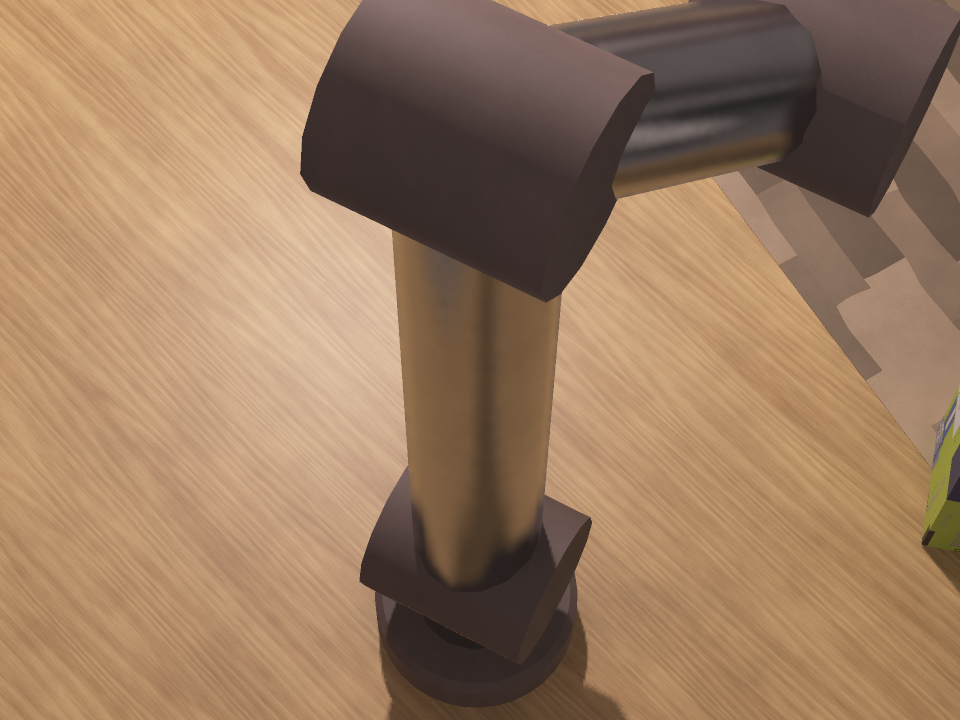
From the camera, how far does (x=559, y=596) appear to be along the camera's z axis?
3.503 ft

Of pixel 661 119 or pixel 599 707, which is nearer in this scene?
pixel 661 119

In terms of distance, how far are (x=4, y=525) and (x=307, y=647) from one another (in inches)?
7.09

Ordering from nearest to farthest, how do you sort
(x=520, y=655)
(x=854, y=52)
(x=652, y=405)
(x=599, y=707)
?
(x=854, y=52), (x=520, y=655), (x=599, y=707), (x=652, y=405)

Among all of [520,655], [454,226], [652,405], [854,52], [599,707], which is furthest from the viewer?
[652,405]

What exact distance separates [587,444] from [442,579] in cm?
19.5

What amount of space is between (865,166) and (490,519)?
26.0 centimetres

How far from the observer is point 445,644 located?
109.4 cm

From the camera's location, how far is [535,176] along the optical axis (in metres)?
0.644

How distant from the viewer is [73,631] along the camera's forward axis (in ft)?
3.718

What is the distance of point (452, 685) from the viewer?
1.088 m

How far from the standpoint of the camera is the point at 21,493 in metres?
1.166

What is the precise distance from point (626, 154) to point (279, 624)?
0.514 metres

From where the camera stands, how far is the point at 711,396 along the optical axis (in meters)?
1.191

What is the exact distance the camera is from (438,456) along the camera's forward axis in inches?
34.26

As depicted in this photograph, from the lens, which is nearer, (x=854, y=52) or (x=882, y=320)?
(x=854, y=52)

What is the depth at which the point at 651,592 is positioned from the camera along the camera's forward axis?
114.3 centimetres

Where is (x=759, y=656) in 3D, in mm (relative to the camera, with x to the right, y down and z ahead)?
(148, 157, 1129)

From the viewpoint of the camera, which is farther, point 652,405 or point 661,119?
point 652,405

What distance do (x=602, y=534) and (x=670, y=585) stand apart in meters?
0.046

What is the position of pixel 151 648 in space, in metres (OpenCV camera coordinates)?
(-0.174, 0.153, 1.129)

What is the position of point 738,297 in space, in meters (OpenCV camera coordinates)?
(0.147, -0.036, 1.217)

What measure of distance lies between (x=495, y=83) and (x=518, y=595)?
1.330 ft
